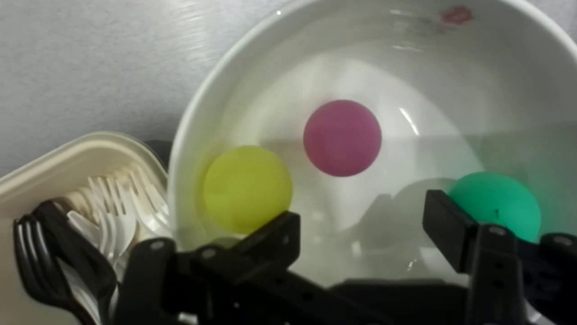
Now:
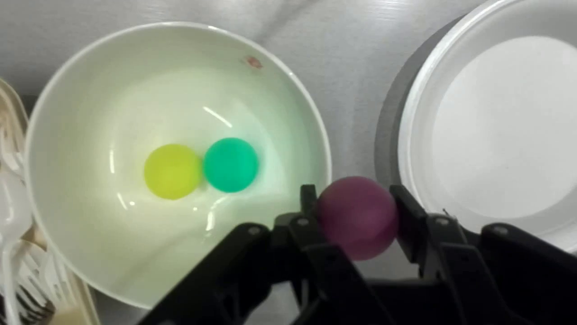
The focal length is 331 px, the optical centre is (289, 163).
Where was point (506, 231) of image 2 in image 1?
on the gripper
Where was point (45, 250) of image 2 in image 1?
hidden
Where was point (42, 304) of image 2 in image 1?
out of view
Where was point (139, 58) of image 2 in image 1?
[279, 59]
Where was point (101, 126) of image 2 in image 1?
hidden
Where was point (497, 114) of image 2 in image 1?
out of view
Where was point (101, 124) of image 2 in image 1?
hidden
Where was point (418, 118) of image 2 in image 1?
out of view
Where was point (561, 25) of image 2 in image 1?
out of view
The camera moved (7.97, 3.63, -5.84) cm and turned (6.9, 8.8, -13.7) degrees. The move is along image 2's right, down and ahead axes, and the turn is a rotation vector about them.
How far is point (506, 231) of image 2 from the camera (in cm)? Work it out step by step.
Same point in image 1: it moves with the camera, so can't triangulate
Depth: about 11.7 cm
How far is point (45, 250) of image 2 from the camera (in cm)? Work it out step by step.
Same point in image 1: hidden, so can't triangulate
Depth: about 26.0 cm
